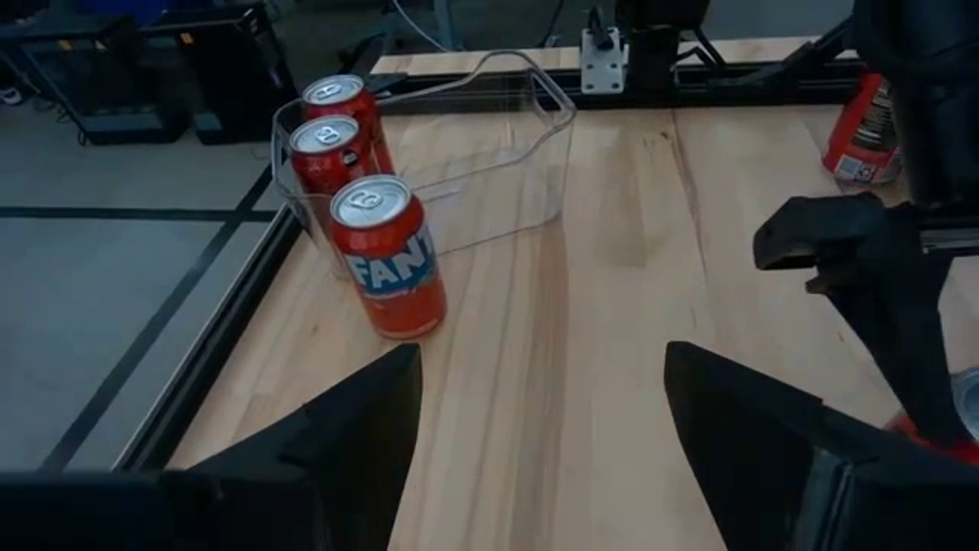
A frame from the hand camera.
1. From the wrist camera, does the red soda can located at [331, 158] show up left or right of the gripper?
Left.
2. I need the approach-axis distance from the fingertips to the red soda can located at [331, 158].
Approx. 29.1 cm.
